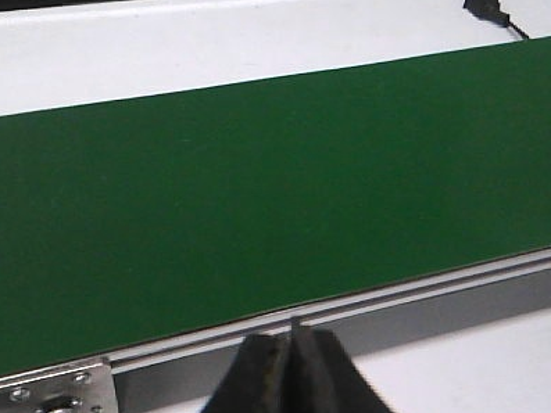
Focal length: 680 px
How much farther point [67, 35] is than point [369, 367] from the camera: 5.7 inches.
